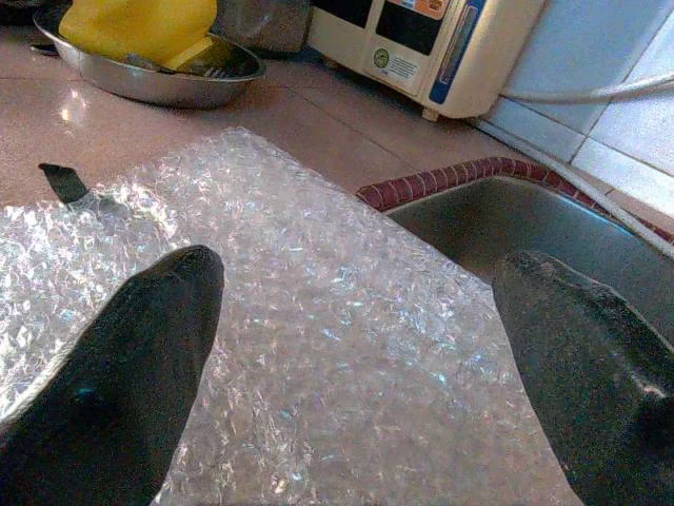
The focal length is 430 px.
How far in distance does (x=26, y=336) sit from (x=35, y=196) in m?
0.100

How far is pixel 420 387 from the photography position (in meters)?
0.120

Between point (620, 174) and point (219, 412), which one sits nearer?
point (219, 412)

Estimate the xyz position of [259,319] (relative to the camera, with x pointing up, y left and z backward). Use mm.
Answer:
(-23, 23, -130)

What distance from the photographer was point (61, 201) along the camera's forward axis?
19.3cm

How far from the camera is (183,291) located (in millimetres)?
79

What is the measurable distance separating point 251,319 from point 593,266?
42.9cm

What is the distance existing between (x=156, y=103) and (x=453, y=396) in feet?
0.939

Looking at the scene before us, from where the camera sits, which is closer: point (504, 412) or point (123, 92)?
point (504, 412)

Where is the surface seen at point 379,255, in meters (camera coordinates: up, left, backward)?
(-0.004, -0.017, -0.157)

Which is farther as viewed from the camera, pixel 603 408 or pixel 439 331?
pixel 439 331

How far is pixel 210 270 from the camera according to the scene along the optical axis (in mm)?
93

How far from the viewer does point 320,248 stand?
6.20 inches

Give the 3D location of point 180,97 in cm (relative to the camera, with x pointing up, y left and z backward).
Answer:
(10.5, 10.9, -30.2)

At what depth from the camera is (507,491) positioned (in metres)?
0.103

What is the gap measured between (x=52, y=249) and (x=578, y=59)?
1.800 feet

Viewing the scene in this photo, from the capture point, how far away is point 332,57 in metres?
0.504

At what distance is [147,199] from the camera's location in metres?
0.169

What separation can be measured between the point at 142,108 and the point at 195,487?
274 millimetres

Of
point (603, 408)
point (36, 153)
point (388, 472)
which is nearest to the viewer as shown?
point (603, 408)

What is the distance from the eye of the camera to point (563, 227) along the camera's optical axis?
451 millimetres

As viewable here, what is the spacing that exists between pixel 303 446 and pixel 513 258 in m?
0.067

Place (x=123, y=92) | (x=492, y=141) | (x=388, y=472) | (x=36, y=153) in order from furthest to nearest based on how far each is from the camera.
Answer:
(x=492, y=141) > (x=123, y=92) > (x=36, y=153) > (x=388, y=472)
